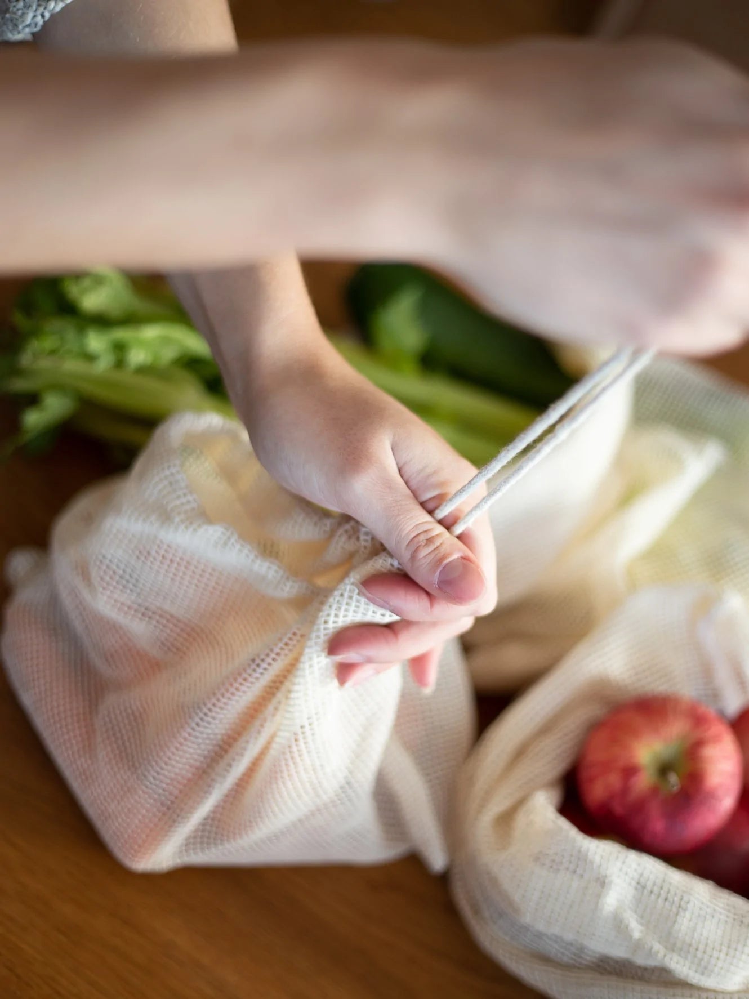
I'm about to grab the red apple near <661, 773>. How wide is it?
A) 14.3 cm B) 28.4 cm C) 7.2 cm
C
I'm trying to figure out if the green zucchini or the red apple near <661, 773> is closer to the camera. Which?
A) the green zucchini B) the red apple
B
